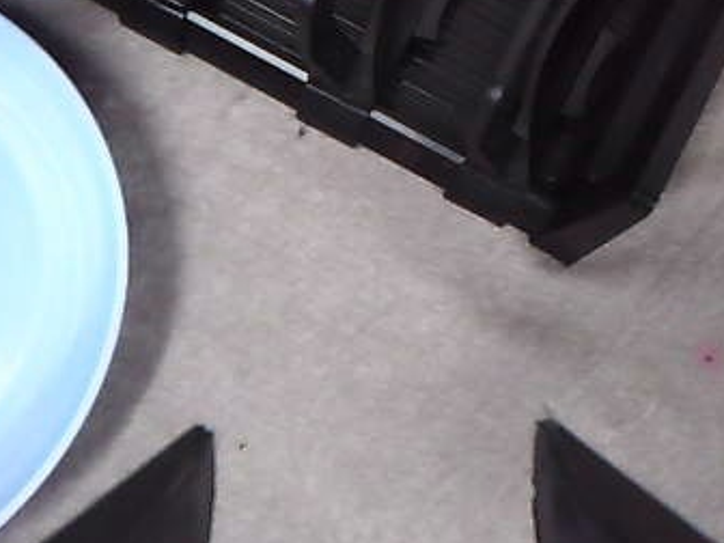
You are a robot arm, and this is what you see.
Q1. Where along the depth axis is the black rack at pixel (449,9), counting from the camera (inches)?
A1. 13.3 in or so.

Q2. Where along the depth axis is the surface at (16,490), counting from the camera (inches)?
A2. 11.1 in or so.

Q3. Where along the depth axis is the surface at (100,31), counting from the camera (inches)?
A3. 13.2 in or so.

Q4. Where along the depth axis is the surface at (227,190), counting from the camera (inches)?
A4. 12.9 in or so.

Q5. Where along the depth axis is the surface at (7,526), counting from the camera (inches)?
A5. 12.1 in or so.

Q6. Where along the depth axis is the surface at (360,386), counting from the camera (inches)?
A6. 12.7 in or so.

